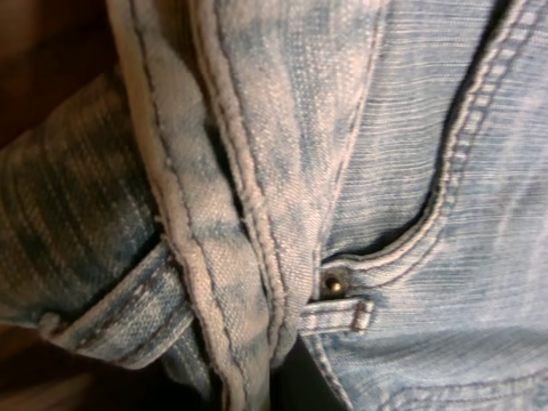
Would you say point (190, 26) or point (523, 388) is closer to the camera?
point (190, 26)

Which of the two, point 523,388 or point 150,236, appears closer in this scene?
point 150,236

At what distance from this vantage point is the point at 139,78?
7.0 cm

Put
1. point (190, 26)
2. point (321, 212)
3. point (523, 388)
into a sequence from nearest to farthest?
point (190, 26)
point (321, 212)
point (523, 388)

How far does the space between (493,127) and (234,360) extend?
10.6cm

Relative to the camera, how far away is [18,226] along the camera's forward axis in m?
0.069

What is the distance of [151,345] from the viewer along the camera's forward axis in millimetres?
73

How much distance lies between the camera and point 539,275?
0.139 meters

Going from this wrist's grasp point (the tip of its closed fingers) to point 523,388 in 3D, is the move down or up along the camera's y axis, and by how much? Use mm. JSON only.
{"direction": "down", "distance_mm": 35}

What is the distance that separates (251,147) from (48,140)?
1.61 inches

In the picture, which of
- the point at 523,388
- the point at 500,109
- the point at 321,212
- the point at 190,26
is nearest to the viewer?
the point at 190,26

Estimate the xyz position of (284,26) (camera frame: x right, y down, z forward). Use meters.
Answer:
(0.002, -0.038, 0.078)

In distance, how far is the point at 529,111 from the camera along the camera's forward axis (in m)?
0.124

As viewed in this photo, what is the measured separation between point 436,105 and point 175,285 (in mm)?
91

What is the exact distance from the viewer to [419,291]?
121 millimetres

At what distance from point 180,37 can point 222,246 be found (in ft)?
0.138

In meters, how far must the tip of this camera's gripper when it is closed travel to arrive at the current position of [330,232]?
0.038

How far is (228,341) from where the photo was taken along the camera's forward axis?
73 millimetres

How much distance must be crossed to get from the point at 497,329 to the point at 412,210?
2.45 inches

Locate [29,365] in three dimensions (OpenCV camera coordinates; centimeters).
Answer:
(-5.8, 3.8, 8.4)

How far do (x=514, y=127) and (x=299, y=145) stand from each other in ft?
0.267

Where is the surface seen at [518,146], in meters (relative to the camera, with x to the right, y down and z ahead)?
(0.080, -0.019, 0.126)

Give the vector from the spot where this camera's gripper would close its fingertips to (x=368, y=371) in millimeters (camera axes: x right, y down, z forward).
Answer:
(38, 20, 28)

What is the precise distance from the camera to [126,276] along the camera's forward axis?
7.3 centimetres

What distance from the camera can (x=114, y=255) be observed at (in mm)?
73

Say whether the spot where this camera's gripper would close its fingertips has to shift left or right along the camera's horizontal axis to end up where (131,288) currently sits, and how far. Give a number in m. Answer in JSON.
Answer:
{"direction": "left", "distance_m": 0.021}
